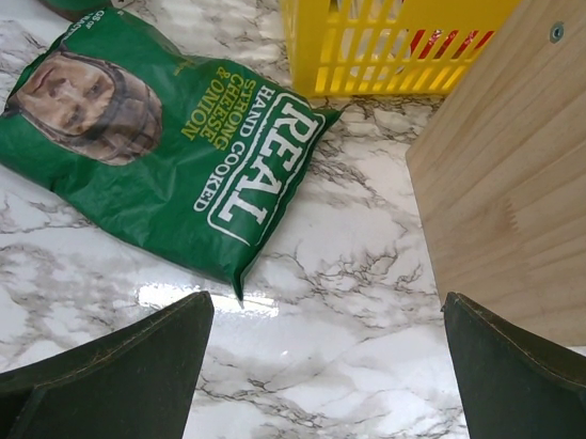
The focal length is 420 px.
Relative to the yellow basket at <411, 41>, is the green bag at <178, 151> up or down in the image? Down.
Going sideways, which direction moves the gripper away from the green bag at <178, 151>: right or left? Right.
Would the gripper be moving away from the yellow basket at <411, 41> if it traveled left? Yes.
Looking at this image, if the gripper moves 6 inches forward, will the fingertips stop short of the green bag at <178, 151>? Yes.
